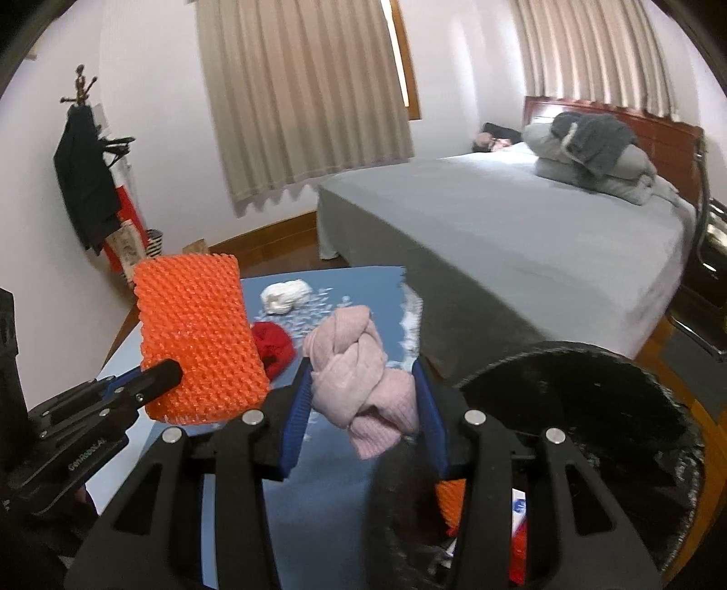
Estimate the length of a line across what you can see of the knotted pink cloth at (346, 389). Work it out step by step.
Real size ≈ 3.5 cm
Endpoints: (316, 411), (387, 362)
Size in pixels = √((387 - 316)² + (411 - 362)²) = 86 px
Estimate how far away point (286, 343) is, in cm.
32.8
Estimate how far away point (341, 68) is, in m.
1.584
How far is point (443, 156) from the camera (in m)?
2.374
